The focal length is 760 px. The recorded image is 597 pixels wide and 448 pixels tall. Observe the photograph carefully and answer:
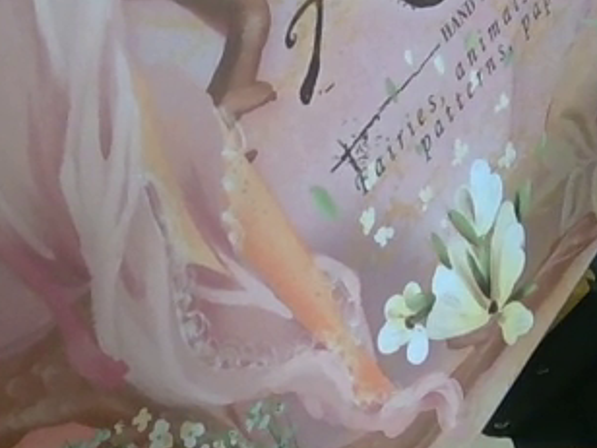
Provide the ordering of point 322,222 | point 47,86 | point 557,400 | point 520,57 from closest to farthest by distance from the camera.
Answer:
point 47,86 → point 322,222 → point 520,57 → point 557,400

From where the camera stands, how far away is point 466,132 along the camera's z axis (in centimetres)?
11.9

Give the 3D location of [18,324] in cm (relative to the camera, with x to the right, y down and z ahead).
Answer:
(-2.8, 1.0, 7.3)

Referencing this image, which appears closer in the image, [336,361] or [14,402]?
[14,402]

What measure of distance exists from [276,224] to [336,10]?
0.093 ft

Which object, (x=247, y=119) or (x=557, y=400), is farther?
(x=557, y=400)

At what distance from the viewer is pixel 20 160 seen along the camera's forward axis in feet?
0.23

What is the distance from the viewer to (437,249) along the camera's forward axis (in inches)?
4.64

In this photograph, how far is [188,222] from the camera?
0.09 metres

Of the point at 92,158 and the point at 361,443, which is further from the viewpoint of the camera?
the point at 361,443

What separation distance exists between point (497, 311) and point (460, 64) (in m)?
0.04

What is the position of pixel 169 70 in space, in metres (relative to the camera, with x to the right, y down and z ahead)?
(-0.014, -0.017, 0.082)

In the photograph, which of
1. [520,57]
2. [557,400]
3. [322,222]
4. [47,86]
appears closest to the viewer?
[47,86]

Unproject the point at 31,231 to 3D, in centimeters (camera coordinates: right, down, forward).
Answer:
(-2.7, 0.1, 7.3)

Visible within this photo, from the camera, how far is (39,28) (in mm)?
72

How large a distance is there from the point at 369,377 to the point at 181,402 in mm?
33

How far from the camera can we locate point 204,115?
0.09 meters

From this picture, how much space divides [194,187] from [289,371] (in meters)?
0.03

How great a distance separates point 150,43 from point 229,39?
11mm

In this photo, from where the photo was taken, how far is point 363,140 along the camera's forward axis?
0.10 m

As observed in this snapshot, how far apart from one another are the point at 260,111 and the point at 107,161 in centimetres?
2.2

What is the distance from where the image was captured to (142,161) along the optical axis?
0.266 ft

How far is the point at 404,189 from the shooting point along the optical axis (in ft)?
0.37
